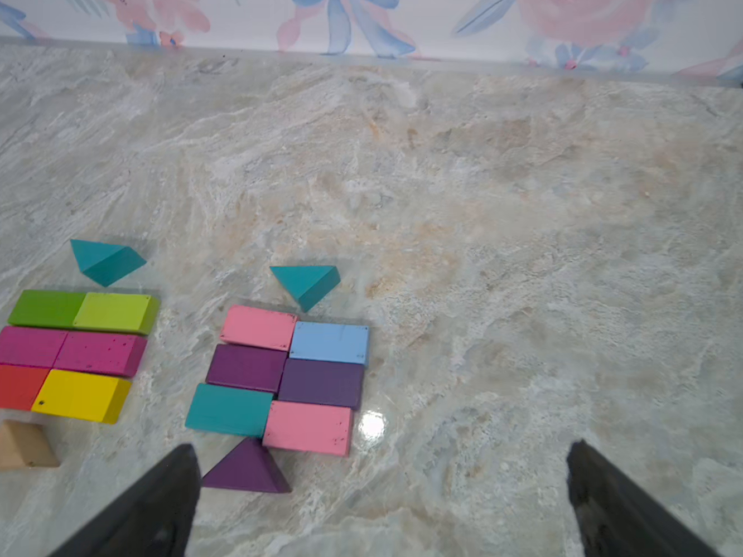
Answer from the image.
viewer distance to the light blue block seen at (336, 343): 0.30 m
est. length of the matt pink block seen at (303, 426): 0.06 m
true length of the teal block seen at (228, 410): 0.06 m
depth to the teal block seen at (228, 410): 0.28 m
